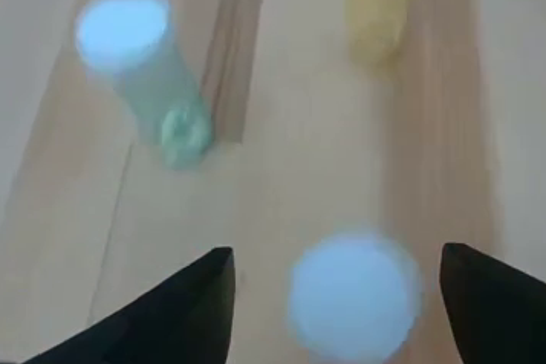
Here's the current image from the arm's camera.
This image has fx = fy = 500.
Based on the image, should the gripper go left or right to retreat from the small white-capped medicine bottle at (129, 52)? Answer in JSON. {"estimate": "right"}
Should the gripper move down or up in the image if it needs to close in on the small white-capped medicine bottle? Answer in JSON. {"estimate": "up"}
